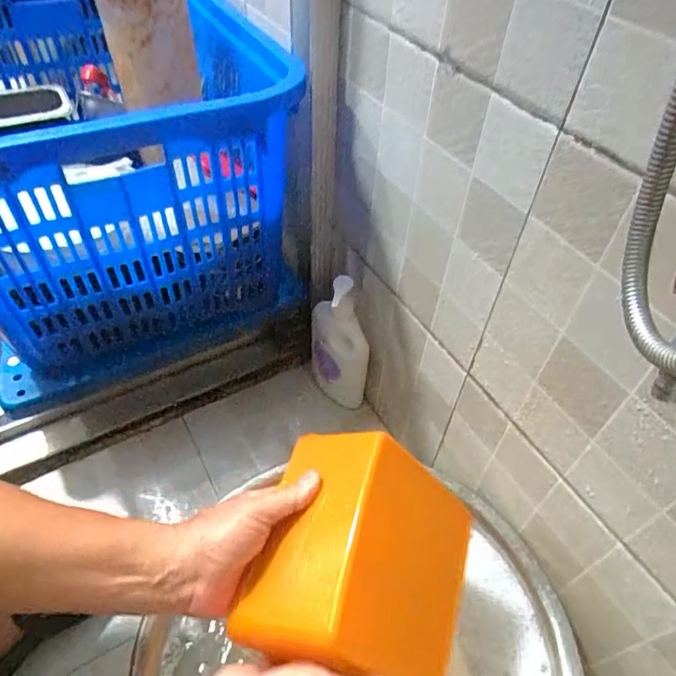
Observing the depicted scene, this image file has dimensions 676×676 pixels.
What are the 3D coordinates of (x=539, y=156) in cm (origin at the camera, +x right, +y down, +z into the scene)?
(16.3, -14.7, 41.7)

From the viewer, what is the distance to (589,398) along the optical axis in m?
0.45

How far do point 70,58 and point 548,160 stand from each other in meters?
0.91

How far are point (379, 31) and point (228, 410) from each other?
24.04 inches

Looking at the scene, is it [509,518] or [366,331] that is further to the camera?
[366,331]

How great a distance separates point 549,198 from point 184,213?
40.4 centimetres

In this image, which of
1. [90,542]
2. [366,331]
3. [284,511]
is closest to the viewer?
[90,542]

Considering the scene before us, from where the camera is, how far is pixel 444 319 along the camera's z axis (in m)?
0.60

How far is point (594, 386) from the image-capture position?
0.44 m

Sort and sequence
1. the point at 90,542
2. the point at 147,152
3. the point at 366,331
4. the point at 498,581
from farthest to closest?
the point at 366,331, the point at 498,581, the point at 147,152, the point at 90,542

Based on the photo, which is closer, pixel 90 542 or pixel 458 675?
pixel 90 542

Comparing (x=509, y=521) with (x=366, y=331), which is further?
(x=366, y=331)

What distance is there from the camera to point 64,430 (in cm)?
82.5

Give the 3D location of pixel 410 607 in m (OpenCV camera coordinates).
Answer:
(0.063, 0.233, 0.448)

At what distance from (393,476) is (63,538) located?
0.26 meters

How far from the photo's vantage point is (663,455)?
0.41m

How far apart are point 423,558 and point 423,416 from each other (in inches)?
11.76

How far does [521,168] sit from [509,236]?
0.06m

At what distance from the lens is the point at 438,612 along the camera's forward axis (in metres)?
0.44

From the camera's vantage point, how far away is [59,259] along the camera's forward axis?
0.58 meters

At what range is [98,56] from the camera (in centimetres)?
91.8

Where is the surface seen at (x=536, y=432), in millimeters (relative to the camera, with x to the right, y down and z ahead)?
(205, 98, 533)

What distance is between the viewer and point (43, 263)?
1.899ft
